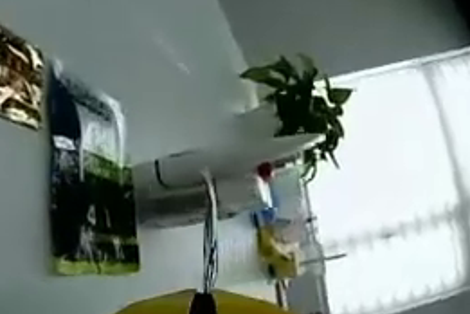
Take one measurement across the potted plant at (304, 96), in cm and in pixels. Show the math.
Physical size ≈ 34.5 cm
Edge pixels: (282, 59), (335, 149)
Apparent size = √((335 - 282)² + (149 - 59)²) = 104 px
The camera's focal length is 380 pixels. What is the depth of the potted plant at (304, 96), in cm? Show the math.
Distance from the camera = focal length × physical size / apparent size = 380 × 34.5 / 104 = 126.1 cm
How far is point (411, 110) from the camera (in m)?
2.442
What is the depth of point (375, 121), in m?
2.498
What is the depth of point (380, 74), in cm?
255.5
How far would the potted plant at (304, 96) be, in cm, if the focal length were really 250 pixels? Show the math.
Distance from the camera = focal length × physical size / apparent size = 250 × 34.5 / 104 = 82.9 cm
